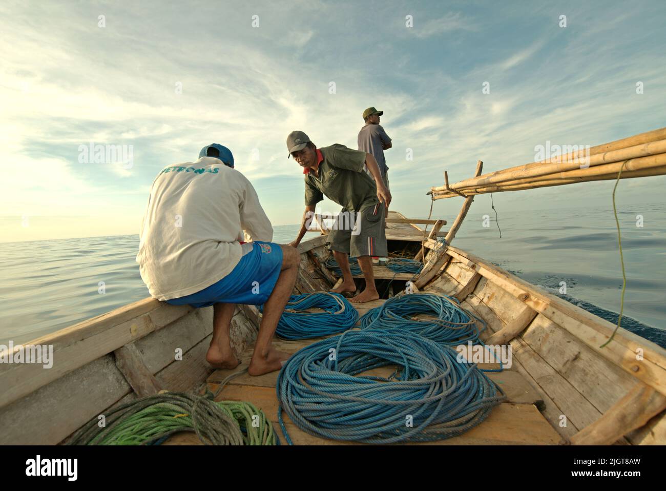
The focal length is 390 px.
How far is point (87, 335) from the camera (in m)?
1.376
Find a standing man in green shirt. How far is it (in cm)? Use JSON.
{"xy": [353, 200], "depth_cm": 340.9}
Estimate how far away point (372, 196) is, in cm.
343.0
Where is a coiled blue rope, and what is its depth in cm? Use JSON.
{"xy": [383, 400], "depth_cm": 148.7}
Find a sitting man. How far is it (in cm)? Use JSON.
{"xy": [216, 253], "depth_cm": 166.0}
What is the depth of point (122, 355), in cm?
152.5
